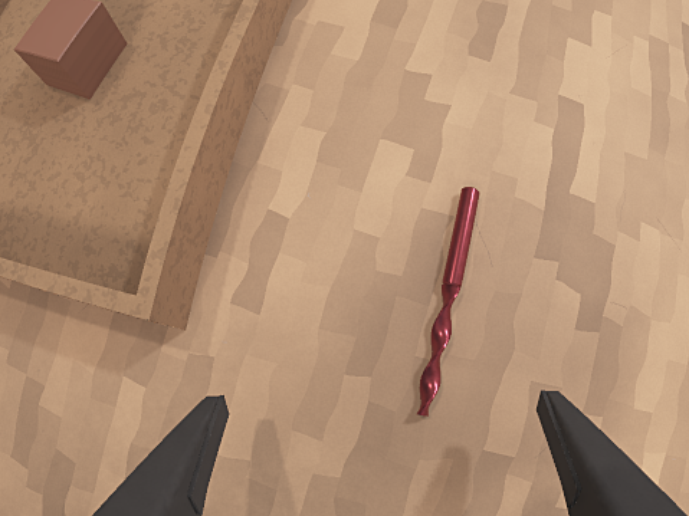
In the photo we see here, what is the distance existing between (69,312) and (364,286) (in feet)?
0.35

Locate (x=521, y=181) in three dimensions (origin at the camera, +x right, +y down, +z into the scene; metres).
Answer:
(0.062, -0.027, 0.164)

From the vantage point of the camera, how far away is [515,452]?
143 millimetres

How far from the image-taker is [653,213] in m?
0.16

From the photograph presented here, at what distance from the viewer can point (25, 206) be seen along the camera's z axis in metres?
0.17

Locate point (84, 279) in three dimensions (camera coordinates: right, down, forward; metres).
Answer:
(-0.093, 0.007, 0.157)

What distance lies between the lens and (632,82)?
17.4 centimetres

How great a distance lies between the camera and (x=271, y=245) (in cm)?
16.1

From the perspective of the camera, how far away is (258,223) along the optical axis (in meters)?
0.16

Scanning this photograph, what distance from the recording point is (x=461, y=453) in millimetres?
144

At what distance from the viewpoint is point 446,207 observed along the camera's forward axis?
0.533ft
